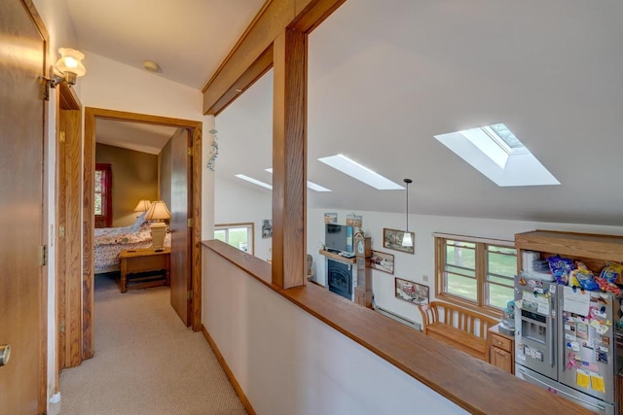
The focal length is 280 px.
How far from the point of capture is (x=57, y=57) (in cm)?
157

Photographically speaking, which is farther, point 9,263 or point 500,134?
point 500,134

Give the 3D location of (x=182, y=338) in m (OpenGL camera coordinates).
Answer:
(-1.19, -1.21, -2.56)

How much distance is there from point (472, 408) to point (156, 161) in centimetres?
748

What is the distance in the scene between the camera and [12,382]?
86 cm

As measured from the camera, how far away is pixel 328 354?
1.00 metres

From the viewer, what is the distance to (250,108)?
10.3 ft

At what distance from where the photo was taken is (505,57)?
1.64 m

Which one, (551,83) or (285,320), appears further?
(551,83)

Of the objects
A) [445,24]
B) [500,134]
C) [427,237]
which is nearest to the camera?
[445,24]

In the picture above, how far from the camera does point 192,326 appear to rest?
270 centimetres

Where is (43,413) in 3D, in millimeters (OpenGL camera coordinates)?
(-1165, -897, -1209)

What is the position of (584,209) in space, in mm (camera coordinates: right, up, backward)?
(2846, -20, -2900)

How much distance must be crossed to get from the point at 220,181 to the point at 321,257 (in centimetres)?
367

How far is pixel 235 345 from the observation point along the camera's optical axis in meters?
1.88

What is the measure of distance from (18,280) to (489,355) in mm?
4359

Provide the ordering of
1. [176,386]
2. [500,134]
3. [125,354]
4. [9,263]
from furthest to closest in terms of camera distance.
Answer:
[500,134], [125,354], [176,386], [9,263]

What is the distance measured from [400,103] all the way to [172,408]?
277 cm

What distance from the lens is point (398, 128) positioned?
9.02 feet

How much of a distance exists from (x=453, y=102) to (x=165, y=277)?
4.30 metres

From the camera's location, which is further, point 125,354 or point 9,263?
point 125,354

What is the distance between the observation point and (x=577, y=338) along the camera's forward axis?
262 cm

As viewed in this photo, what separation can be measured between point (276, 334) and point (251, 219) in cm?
754
